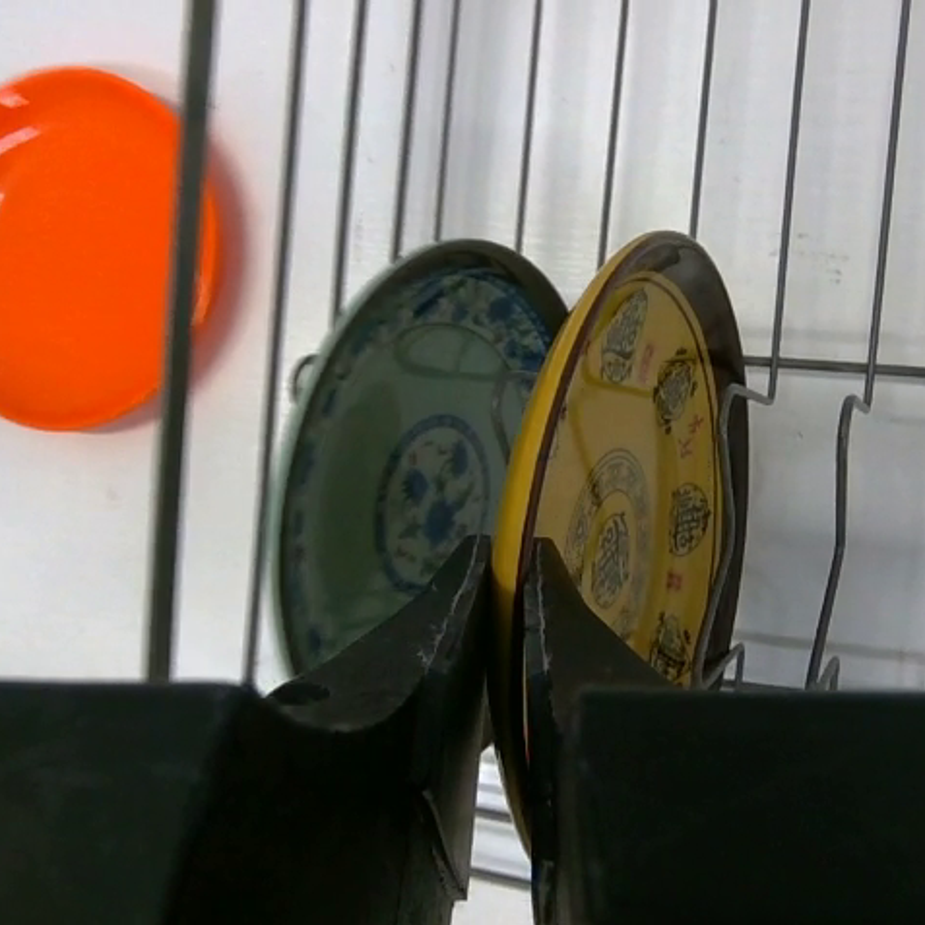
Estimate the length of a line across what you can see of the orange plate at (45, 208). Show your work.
Actual size ~ 15.2 cm
Opposite edges: (28, 424), (54, 70)
Apparent size = sqrt((54 - 28)**2 + (424 - 70)**2) = 355 px
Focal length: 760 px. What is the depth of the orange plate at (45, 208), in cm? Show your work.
Depth = focal length * actual size / apparent size = 760 * 15.2 / 355 = 32.5 cm
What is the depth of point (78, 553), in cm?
33.6
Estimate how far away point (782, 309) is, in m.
0.27
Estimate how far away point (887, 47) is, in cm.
26.2
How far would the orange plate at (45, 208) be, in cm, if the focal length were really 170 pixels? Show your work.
Depth = focal length * actual size / apparent size = 170 * 15.2 / 355 = 7.3 cm
